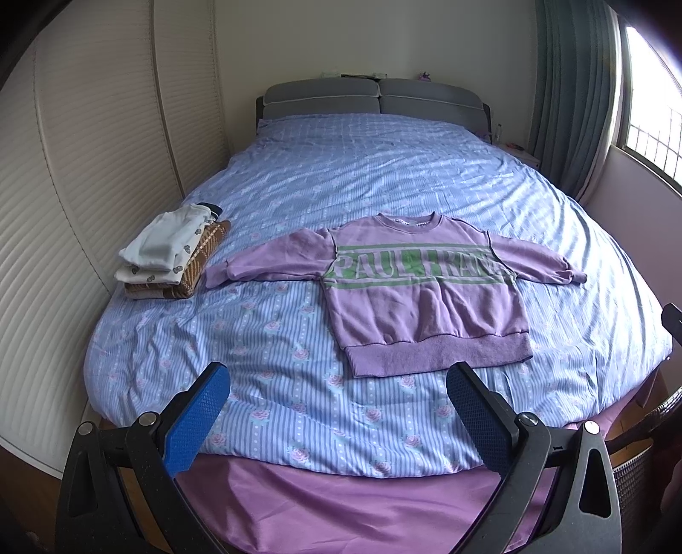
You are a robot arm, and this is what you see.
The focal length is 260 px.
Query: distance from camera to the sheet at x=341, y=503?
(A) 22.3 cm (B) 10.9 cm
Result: (A) 22.3 cm
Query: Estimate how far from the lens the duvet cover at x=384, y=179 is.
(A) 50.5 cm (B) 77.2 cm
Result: (B) 77.2 cm
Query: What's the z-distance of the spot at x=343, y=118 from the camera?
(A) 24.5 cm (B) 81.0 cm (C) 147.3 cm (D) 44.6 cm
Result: (C) 147.3 cm
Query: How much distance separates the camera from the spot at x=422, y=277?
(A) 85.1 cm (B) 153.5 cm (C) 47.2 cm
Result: (C) 47.2 cm
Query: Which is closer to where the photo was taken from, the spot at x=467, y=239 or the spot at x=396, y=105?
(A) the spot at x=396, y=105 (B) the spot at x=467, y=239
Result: (B) the spot at x=467, y=239
